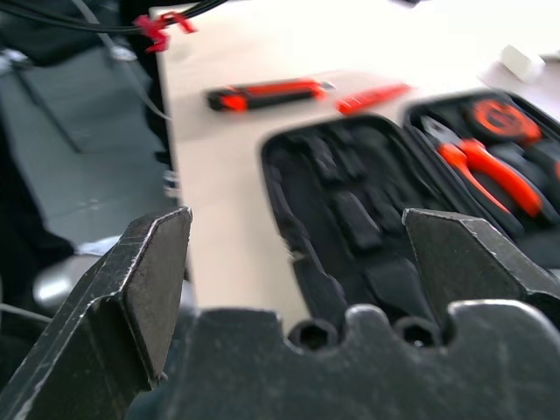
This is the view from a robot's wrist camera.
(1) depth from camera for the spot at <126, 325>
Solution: Estimated at 61 millimeters.
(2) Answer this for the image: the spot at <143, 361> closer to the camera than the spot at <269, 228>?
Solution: Yes.
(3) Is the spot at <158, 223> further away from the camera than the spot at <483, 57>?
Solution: No.
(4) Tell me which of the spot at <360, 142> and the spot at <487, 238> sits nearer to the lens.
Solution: Closer: the spot at <487, 238>
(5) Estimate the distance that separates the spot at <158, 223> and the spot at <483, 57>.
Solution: About 496 millimeters apart.
